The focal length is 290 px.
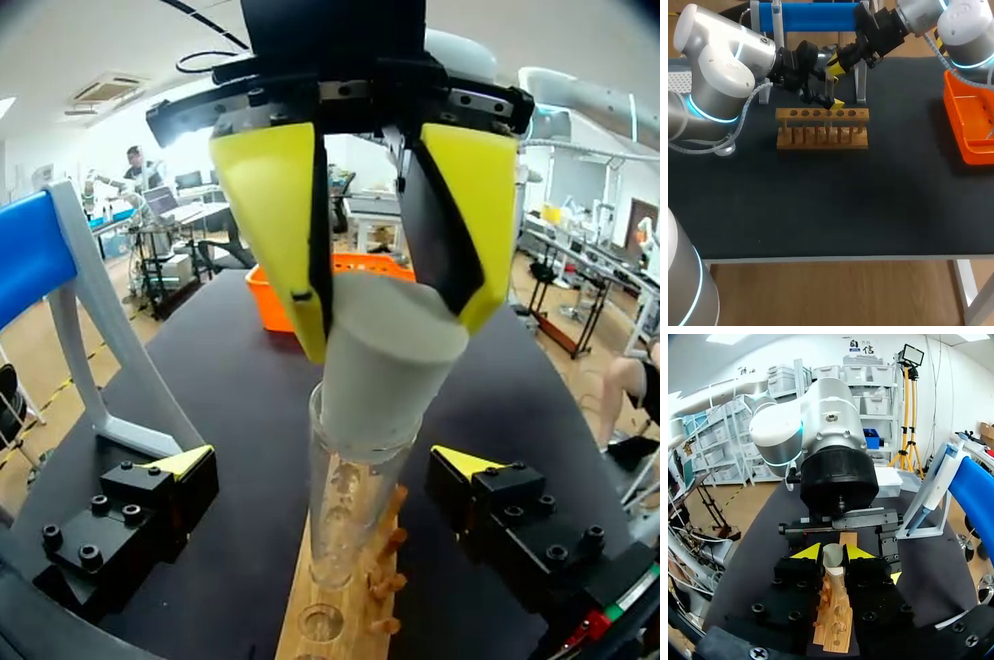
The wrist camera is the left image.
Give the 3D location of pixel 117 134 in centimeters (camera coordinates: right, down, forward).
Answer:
(-366.4, -353.9, 321.2)

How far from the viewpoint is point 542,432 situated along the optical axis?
0.282m

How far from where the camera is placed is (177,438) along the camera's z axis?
214 millimetres

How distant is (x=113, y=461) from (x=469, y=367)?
480 millimetres

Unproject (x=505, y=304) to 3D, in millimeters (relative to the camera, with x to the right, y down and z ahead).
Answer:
(406, -63, 589)

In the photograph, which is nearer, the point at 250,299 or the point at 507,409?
the point at 507,409

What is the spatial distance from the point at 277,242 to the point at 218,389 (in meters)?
0.316

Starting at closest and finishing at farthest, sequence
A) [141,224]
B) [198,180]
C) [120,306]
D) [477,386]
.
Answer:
[120,306] < [477,386] < [141,224] < [198,180]

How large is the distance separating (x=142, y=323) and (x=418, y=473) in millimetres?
2286

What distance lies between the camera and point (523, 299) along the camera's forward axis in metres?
2.572

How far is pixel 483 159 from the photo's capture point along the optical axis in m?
0.069

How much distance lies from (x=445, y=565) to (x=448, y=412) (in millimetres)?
186

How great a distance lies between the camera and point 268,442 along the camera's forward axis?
283 millimetres

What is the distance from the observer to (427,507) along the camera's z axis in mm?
219

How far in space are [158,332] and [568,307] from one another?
12.222 feet

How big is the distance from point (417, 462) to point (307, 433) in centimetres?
11.9

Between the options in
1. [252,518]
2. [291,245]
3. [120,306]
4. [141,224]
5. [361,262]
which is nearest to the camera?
[291,245]

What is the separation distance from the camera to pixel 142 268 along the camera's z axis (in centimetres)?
179.8

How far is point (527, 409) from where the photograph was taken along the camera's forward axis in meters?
0.318

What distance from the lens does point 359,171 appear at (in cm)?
439.9

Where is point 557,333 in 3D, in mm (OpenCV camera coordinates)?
(1862, 1, 1859)

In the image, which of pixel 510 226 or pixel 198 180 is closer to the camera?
pixel 510 226
